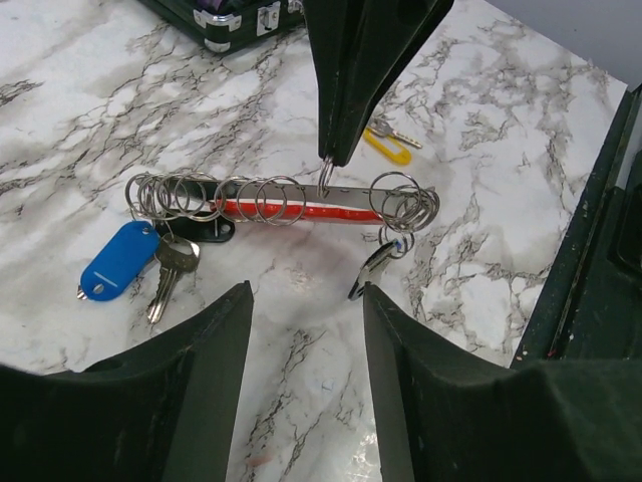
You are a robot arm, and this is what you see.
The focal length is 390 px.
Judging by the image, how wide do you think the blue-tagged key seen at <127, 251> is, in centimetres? 2
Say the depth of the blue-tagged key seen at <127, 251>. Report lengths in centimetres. 22
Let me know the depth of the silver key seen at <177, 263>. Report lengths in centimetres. 23
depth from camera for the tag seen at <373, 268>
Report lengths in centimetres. 26
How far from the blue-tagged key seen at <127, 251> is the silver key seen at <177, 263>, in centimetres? 3
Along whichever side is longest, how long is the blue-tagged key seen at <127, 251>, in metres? 0.05
